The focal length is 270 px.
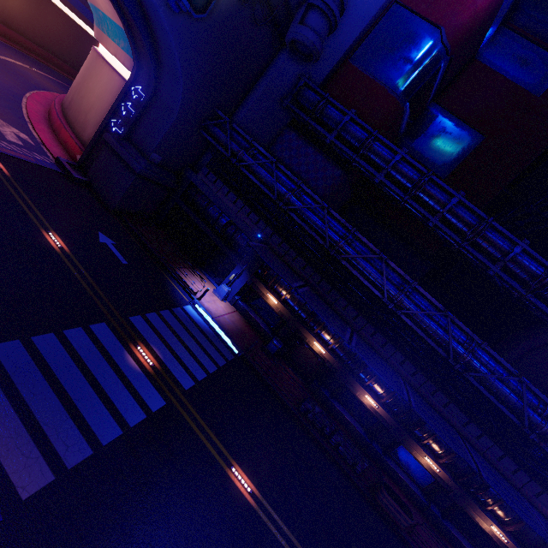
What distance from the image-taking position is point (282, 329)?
21.5m

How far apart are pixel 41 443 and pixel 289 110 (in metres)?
25.2

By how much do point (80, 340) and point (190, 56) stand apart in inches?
682

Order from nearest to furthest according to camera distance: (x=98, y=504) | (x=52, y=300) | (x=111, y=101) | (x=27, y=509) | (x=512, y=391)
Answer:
(x=27, y=509)
(x=98, y=504)
(x=52, y=300)
(x=512, y=391)
(x=111, y=101)

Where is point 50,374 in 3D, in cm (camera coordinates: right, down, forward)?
(-737, 331, 902)

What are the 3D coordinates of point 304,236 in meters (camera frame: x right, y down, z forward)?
(2.28, -2.79, 20.55)

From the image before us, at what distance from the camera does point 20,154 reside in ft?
58.4

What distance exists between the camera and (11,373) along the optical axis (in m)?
8.29

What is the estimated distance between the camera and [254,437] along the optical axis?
13.2 metres

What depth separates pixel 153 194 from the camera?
22375 mm

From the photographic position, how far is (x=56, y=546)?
632 centimetres

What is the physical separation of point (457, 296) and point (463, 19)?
1147 inches

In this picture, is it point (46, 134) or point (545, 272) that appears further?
point (46, 134)

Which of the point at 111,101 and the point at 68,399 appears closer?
the point at 68,399

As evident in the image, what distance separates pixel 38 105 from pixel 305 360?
34495mm

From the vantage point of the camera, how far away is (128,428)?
9445mm

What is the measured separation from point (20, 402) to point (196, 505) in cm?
627

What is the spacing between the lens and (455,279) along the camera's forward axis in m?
36.6

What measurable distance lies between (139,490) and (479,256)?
72.6ft

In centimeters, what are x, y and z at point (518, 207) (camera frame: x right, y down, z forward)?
(2610, -708, 2925)

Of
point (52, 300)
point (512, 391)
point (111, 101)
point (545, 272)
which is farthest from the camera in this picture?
point (111, 101)

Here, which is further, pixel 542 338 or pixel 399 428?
pixel 542 338

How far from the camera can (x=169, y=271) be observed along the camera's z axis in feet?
64.1
